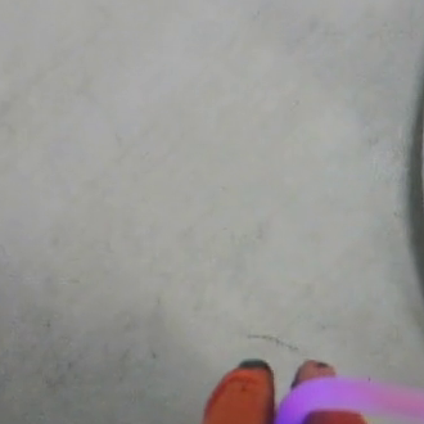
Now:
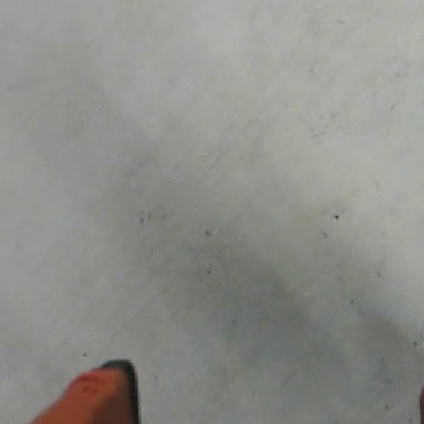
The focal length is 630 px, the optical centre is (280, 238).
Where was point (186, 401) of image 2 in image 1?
out of view
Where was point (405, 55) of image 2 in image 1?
[136, 307]
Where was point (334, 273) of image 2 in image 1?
out of view
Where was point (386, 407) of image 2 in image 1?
out of view
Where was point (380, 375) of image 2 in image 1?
out of view
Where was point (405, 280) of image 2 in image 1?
out of view
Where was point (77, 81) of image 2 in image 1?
out of view
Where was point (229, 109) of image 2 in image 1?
out of view
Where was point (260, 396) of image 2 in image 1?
out of view
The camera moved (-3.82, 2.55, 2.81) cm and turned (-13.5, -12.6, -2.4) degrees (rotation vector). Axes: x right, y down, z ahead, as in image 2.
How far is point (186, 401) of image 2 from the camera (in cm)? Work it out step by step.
In image 1: out of view, so can't triangulate
Depth by eye ≈ 23.0 cm
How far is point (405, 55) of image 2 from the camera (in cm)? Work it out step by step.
In image 1: (136, 307)
Lens distortion: small
With the camera's turn undone = (136, 307) rotated by (13.5, 12.6, 2.4) degrees = (278, 154)
Parallax in x = 278 − 405 = -127 px
Pixels from centre = 278 − 280 = -2 px
Depth = (focal length × move right − pixels from centre × move ahead) ÷ parallax = (630 × (-3.82) − (-2) × 2.81) ÷ (-127) = (-2406.6 − (-5.62)) ÷ (-127) = -2400.98 ÷ (-127) = 18.9 cm
